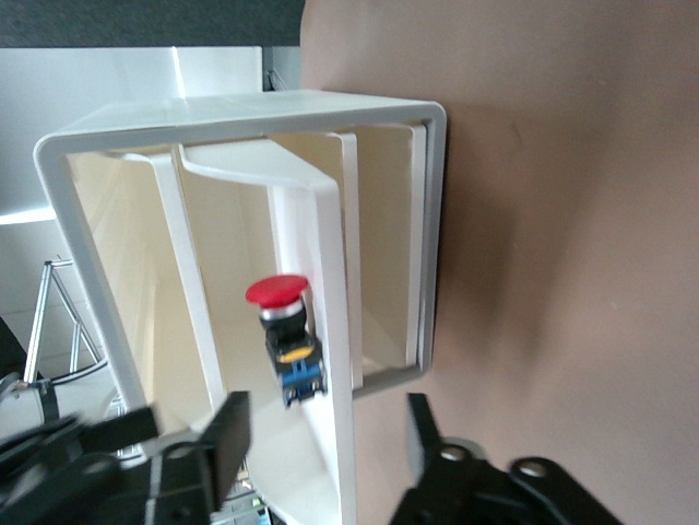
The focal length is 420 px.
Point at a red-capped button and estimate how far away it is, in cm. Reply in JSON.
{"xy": [273, 292], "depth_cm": 25.2}
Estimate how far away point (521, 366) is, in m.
0.32
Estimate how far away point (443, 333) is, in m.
0.42
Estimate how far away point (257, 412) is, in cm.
40.6
